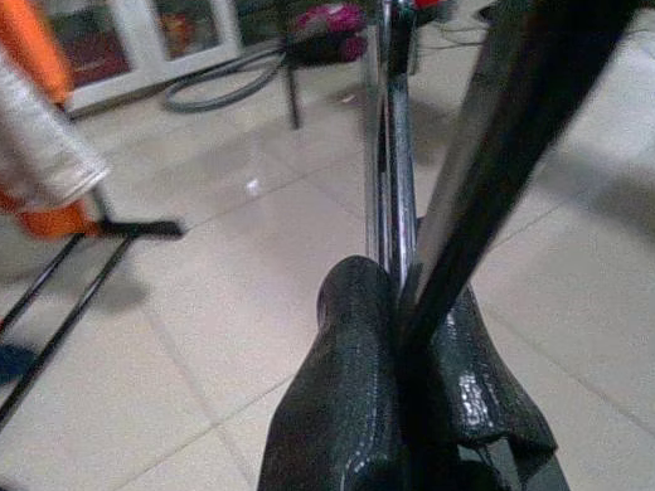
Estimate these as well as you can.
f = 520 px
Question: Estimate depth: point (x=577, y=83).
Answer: 0.061 m

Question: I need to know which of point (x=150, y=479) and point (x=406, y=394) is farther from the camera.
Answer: point (x=150, y=479)

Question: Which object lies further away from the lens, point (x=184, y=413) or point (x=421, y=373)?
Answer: point (x=184, y=413)

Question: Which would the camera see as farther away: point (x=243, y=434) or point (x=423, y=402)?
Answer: point (x=243, y=434)

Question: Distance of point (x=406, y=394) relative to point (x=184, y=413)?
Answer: 0.957 m

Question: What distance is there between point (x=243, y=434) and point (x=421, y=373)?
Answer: 0.900 m

